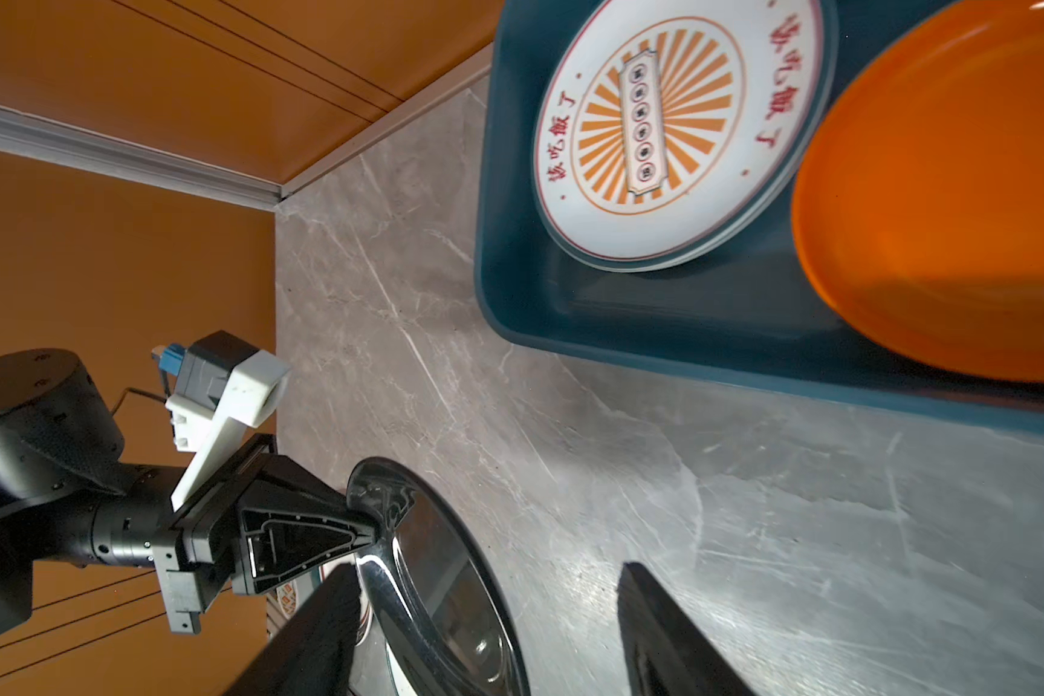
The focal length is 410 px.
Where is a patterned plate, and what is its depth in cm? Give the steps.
Location: (688, 94)
Edge pixels: (536, 135), (809, 135)
Apparent size = 809 - 536 = 273 px
Actual size ≈ 17.3 cm
Distance from the camera = focal length · actual size / apparent size = 410 · 17.3 / 273 = 26.0 cm
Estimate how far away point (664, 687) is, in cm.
7.3
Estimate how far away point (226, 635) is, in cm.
75.2
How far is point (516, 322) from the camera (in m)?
0.30
